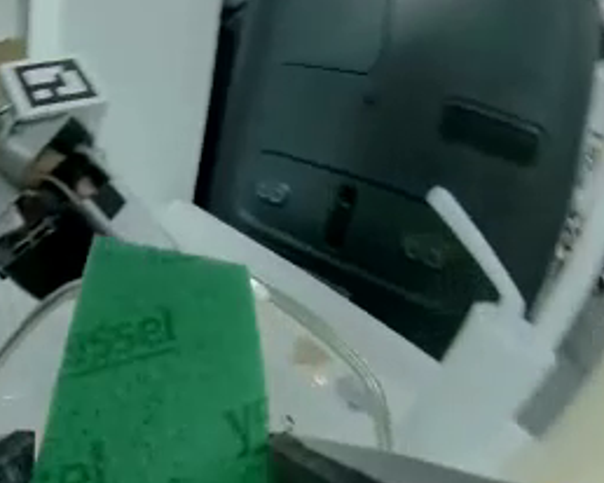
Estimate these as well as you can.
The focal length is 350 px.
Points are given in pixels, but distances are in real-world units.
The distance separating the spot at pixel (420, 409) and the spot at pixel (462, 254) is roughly 271 mm.
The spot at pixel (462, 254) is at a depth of 472 mm.
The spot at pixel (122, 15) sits 383 mm from the camera.
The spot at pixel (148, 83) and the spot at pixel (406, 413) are 489 mm apart.
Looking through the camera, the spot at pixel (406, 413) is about 274 mm away.
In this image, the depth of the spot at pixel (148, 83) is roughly 446 mm.
